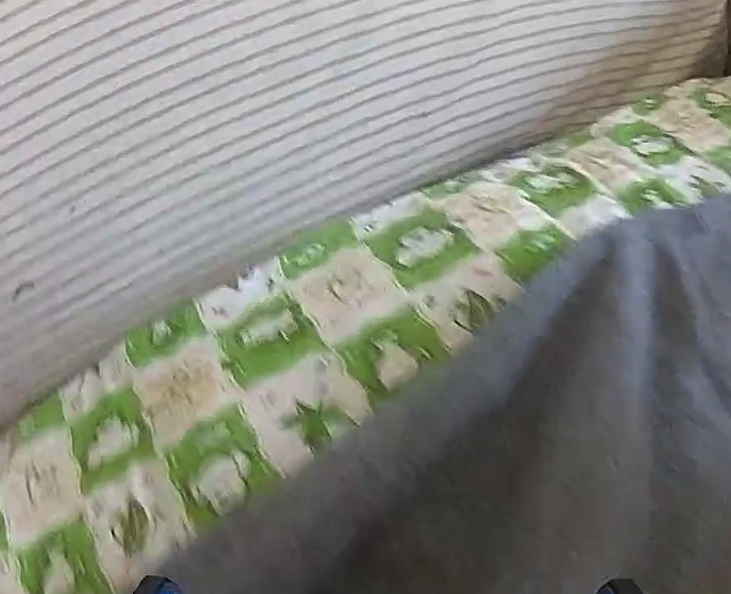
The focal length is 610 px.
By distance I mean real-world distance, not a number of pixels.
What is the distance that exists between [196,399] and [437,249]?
4.67 inches

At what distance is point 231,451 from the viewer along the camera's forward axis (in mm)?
215

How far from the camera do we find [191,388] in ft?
0.776

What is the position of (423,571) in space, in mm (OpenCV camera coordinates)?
(17, 79, 165)

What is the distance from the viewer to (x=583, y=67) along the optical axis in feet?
1.205

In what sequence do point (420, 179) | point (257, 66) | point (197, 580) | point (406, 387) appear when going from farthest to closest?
point (420, 179)
point (257, 66)
point (406, 387)
point (197, 580)

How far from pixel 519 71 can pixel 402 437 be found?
0.255 meters

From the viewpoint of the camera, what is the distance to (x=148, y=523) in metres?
0.201

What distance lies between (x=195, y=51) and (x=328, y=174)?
10.0 cm

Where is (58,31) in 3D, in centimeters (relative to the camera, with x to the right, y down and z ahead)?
(-13.2, -12.2, 22.6)

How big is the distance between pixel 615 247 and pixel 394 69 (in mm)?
155

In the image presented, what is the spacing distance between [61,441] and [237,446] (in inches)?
3.35

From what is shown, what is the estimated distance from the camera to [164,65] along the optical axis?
259 mm

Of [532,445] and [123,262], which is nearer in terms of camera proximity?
[532,445]

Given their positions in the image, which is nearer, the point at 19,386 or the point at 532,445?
the point at 532,445

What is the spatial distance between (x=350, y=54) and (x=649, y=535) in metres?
0.258

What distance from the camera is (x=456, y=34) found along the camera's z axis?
32.1 centimetres

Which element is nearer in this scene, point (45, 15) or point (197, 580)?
point (197, 580)

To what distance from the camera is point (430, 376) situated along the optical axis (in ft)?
0.689

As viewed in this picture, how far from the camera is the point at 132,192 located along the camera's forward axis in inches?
11.02

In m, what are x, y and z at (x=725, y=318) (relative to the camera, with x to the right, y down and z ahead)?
(0.142, 0.003, 0.213)

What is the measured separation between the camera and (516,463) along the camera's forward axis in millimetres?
183

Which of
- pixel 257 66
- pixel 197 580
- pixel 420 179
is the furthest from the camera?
pixel 420 179
